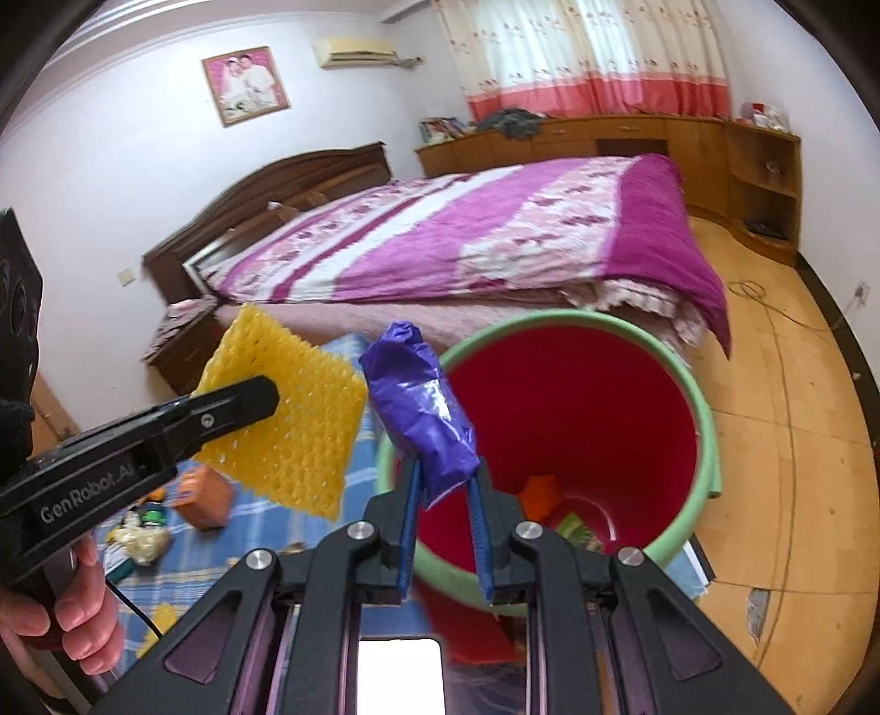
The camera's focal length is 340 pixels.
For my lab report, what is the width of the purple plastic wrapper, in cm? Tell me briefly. Roughly 2.9 cm.
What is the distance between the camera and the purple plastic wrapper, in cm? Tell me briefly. 12.7 cm.
